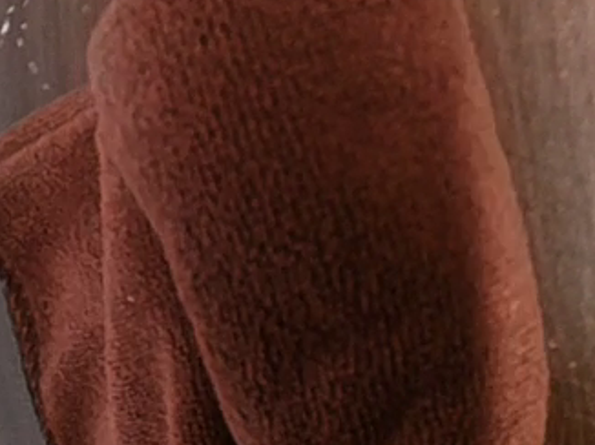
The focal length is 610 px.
**Question:** how far the surface at [0, 66] from the folded towel @ [325, 269]
(1) 8.6 cm (2) 12.3 cm (3) 6.0 cm (4) 17.6 cm
**Answer:** 2

**Question:** camera to the folded towel @ [325, 269] distance pls
(1) 4.7 cm (2) 1.6 cm (3) 8.1 cm (4) 2.7 cm
**Answer:** 3

**Question:** Looking at this photo, what's the depth of the surface at [250, 201]?
(1) 17.1 cm (2) 8.3 cm
**Answer:** 2

**Question:** Find the depth of the surface at [19, 186].
(1) 14.1 cm (2) 23.1 cm
**Answer:** 1

**Question:** checking depth order, the surface at [207, 101] or the surface at [0, 66] nearer the camera?
(1) the surface at [207, 101] (2) the surface at [0, 66]
**Answer:** 1

**Question:** What's the depth of the surface at [245, 108] in this frame?
(1) 15.2 cm (2) 8.3 cm
**Answer:** 2

**Question:** Find out if the surface at [267, 92] is farther than 6 cm from the camera
(1) Yes (2) No
**Answer:** 1

